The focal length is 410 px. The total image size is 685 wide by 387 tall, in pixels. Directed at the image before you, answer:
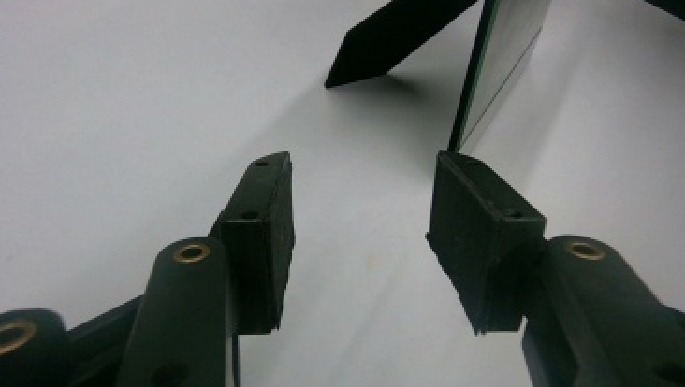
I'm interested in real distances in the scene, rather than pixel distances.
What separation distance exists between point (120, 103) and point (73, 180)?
5.2 centimetres

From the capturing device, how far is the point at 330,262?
18.6cm

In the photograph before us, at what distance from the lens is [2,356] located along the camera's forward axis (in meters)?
0.054

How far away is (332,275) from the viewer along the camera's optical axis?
0.182 meters

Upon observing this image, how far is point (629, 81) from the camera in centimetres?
33.4

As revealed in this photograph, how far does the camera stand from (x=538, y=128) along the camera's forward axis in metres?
0.273

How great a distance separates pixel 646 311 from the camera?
0.199ft

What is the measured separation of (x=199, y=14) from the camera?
27.0cm

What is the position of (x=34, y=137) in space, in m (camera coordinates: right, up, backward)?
(-0.147, 0.027, -0.191)

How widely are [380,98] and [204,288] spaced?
8.31 inches

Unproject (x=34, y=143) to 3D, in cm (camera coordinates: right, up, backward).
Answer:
(-14.6, 2.4, -18.9)

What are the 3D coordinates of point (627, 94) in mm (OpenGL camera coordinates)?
(223, 78, -321)

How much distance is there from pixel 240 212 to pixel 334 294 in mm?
105

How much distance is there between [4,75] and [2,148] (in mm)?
51

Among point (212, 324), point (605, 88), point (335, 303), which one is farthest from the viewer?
point (605, 88)

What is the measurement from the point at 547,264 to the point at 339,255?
122 millimetres

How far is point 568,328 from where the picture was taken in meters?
0.064

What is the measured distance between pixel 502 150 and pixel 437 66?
0.263ft

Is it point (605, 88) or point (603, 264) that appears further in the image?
point (605, 88)

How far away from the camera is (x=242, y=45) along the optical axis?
0.853ft

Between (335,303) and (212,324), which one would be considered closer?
(212,324)

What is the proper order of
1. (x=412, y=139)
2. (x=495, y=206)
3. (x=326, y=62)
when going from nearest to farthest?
(x=495, y=206) → (x=412, y=139) → (x=326, y=62)

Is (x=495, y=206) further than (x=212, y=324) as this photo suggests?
Yes
